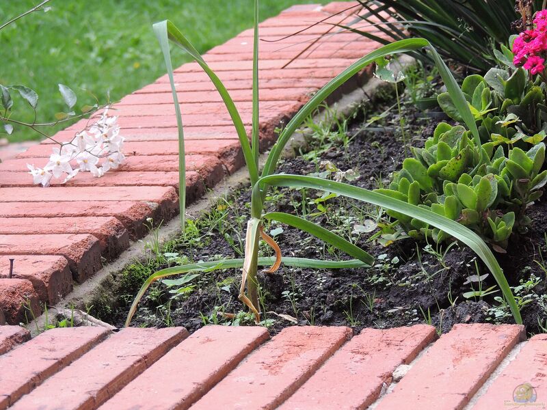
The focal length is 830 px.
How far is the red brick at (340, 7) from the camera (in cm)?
465.6
